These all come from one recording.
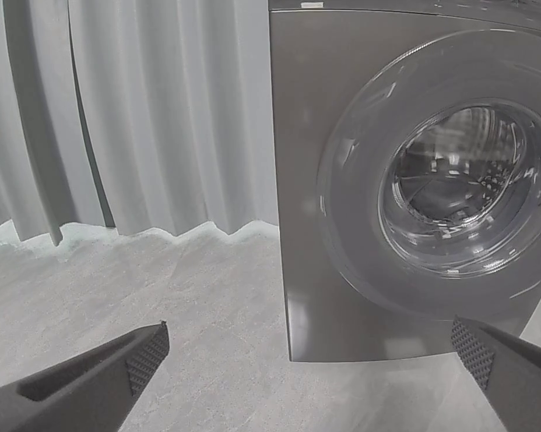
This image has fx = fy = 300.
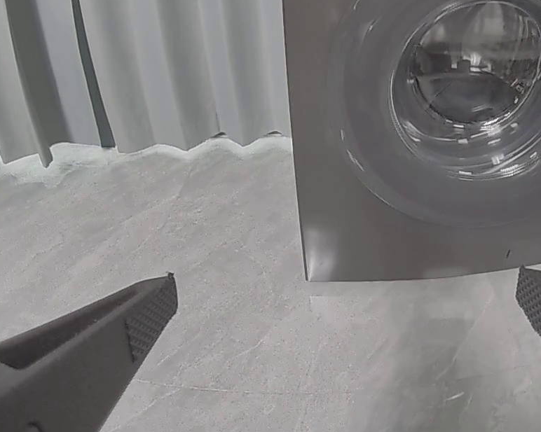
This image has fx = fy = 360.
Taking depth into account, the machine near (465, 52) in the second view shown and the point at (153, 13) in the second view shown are 888 millimetres apart.
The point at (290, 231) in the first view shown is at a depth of 488 millimetres.
